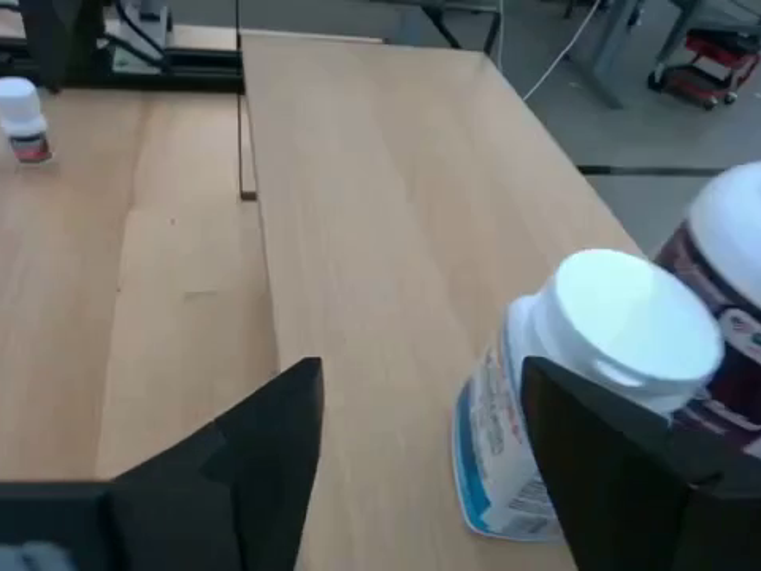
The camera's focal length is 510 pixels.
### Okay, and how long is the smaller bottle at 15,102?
6.9 cm.

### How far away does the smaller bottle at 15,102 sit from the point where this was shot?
41.0 cm.

